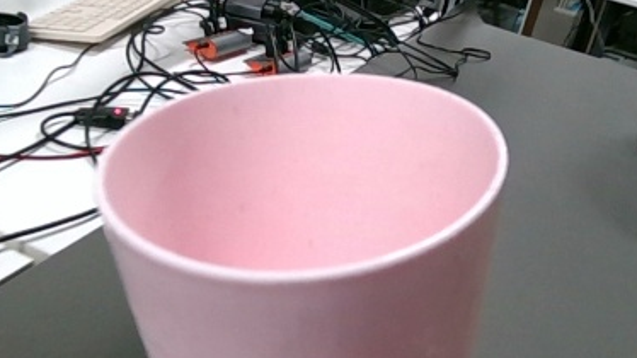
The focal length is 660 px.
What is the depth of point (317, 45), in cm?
107.1
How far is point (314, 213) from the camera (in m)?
0.152
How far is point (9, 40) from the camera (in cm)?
86.4
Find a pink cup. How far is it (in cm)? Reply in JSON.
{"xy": [298, 220], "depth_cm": 15.3}
